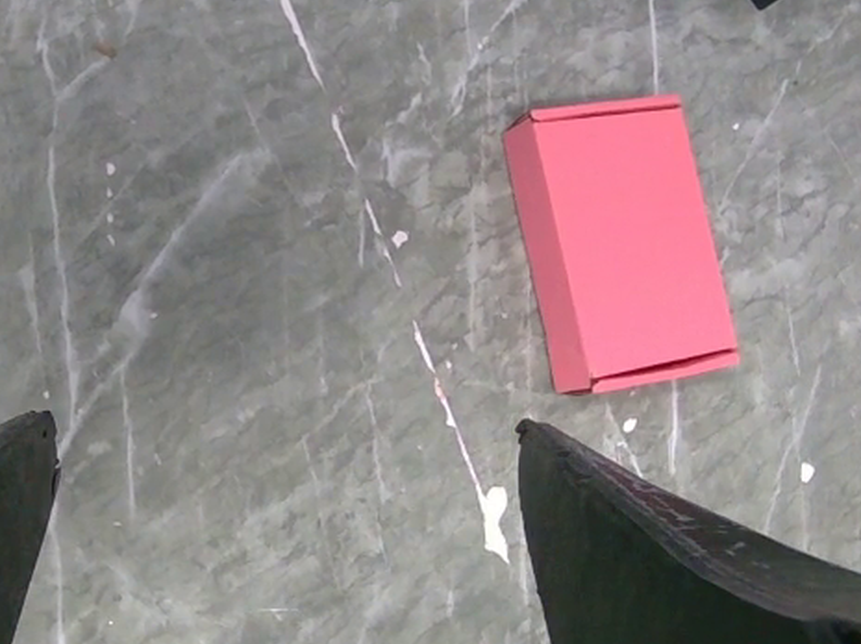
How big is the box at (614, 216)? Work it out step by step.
Real size ≈ 13.0 cm
Edges: (590, 104), (650, 382)
Apparent size = √((650 - 590)² + (382 - 104)²) = 284 px
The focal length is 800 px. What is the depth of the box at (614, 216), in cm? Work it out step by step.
Depth = focal length · real size / apparent size = 800 · 13.0 / 284 = 36.6 cm
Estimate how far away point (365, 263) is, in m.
0.354
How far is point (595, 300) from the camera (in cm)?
35.3
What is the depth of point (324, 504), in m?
0.337
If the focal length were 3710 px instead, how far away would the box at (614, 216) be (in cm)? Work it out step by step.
Depth = focal length · real size / apparent size = 3710 · 13.0 / 284 = 169.8 cm
